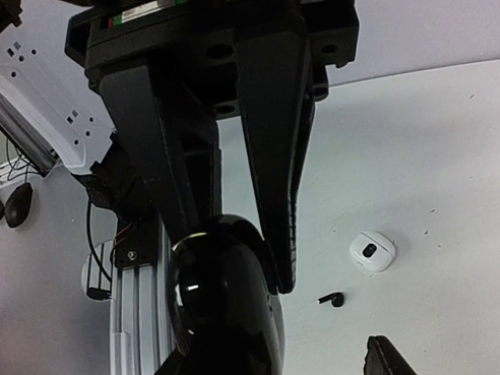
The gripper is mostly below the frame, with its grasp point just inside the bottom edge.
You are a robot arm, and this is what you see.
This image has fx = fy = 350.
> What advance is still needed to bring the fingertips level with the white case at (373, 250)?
27.0 cm.
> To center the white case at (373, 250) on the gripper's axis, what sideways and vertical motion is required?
Go 11.0 cm right and 17.2 cm down.
